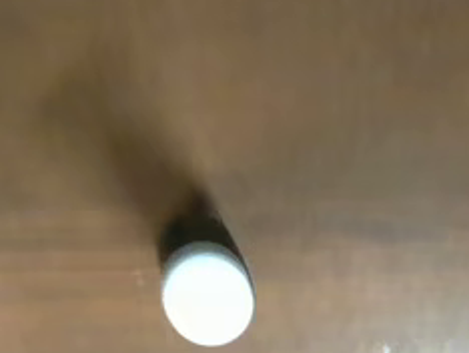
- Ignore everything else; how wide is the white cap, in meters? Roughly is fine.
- 0.03 m
